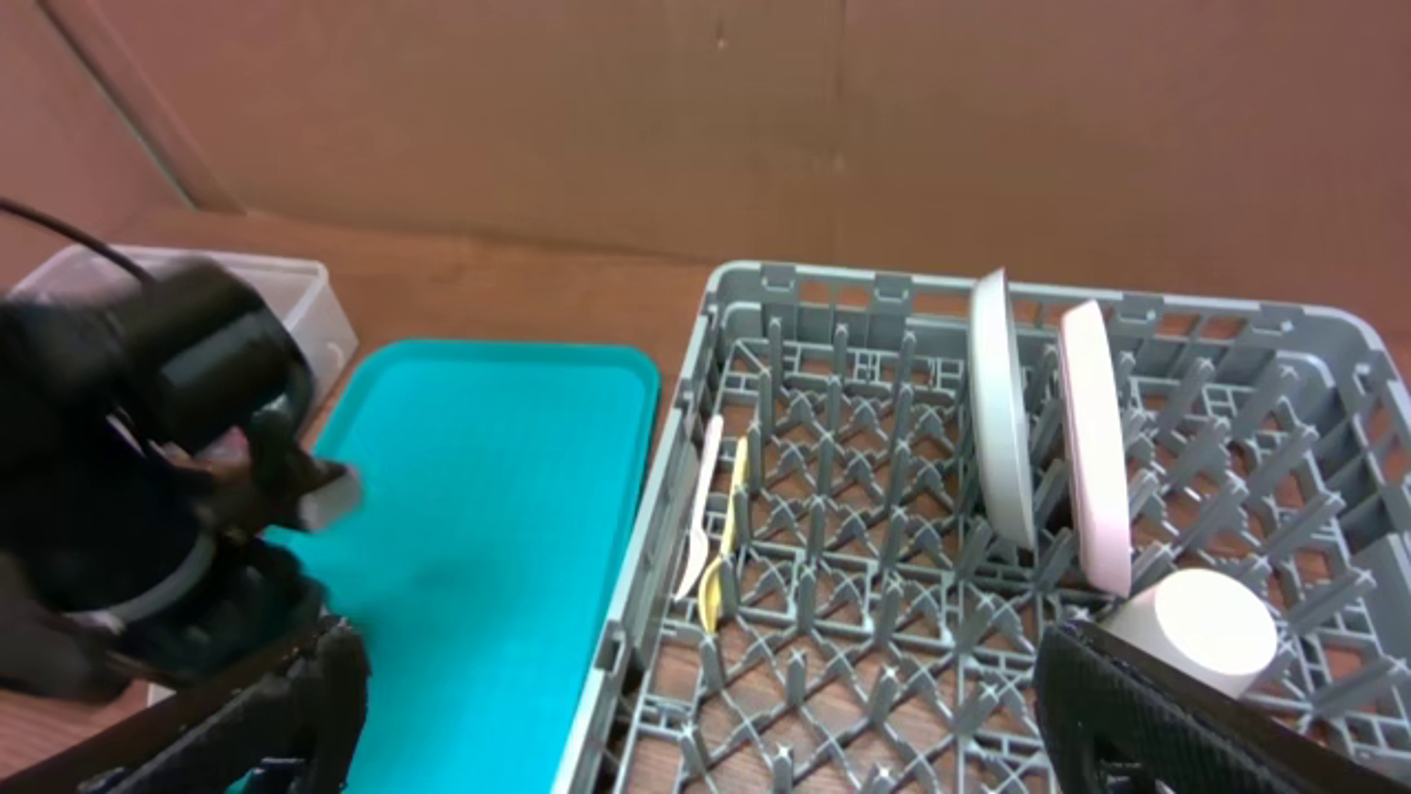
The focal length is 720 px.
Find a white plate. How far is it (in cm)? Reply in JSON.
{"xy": [997, 382], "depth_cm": 39.1}
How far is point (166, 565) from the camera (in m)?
0.305
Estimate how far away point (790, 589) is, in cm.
51.8
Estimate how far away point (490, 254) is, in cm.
81.1
